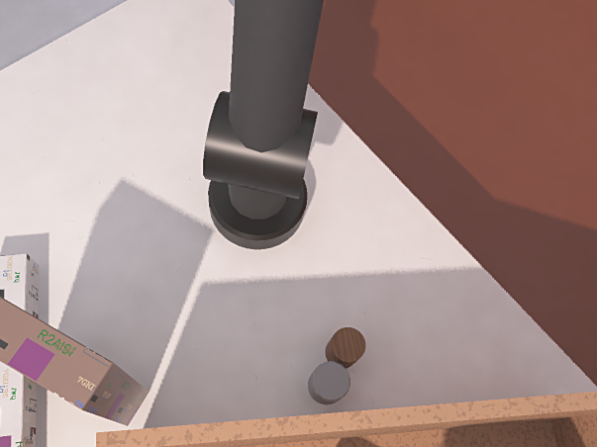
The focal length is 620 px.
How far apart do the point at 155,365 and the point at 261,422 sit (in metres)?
0.20

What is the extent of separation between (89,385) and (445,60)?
0.59 m

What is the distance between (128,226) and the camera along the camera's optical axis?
627mm

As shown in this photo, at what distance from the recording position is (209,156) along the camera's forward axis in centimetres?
49.4

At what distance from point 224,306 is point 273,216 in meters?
0.10

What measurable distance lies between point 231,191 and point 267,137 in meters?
0.12

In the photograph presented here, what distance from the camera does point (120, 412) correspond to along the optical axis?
503mm

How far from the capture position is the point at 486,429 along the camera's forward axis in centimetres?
58.2

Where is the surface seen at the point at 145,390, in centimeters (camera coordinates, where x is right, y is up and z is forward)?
(-13.6, -14.8, 54.8)

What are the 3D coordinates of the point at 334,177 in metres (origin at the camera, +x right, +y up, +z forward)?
(0.038, 0.050, 0.668)

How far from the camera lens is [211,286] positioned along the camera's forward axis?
612mm

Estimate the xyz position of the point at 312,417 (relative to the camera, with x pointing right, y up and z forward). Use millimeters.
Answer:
(9, -130, 411)

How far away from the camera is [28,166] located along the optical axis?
2.104 feet

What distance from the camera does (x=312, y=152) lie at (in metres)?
0.68

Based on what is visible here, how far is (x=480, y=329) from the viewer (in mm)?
620

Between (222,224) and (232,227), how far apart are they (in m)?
0.01

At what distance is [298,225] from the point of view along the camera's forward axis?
628mm
